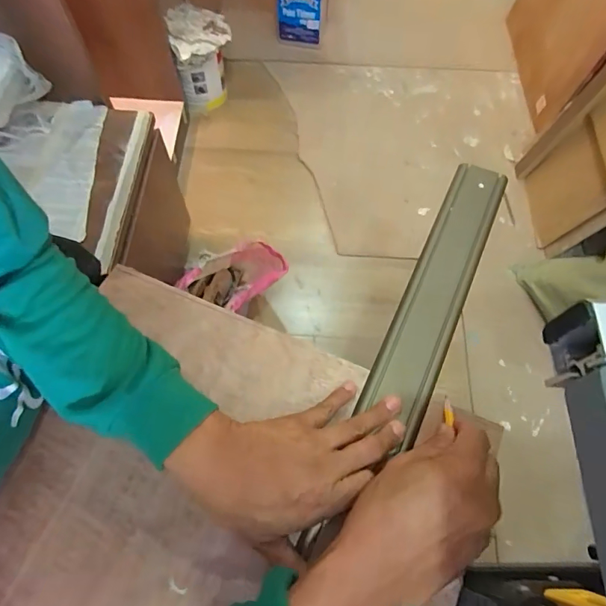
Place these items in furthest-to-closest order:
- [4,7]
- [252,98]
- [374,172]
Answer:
[252,98] → [374,172] → [4,7]

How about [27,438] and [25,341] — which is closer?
[25,341]

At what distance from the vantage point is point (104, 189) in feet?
2.44

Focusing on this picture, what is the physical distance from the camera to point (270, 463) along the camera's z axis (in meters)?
0.32

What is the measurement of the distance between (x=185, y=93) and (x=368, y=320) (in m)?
0.86

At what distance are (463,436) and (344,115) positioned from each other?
1.26 meters

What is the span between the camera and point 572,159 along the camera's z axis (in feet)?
3.61

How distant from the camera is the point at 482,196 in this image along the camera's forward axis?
51.7 centimetres

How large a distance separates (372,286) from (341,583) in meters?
0.91

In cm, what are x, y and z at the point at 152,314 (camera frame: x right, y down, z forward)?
(-16.2, 1.3, 46.3)

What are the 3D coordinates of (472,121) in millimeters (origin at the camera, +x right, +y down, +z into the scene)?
(524, -559, 1337)

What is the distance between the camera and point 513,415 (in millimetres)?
980

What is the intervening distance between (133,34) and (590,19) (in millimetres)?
1223

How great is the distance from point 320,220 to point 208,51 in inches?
21.33

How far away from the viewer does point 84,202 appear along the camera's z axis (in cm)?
74.0

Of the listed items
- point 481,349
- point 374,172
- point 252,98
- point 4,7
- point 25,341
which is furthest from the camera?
point 252,98

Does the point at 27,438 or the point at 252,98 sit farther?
the point at 252,98

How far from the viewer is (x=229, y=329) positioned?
450 mm

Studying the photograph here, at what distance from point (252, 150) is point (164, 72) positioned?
31.2 cm

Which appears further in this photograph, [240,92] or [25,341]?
[240,92]

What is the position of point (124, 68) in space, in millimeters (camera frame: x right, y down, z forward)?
(-482, -634, 1185)

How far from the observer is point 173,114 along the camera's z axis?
1.30m

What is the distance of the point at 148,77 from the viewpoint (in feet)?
3.97
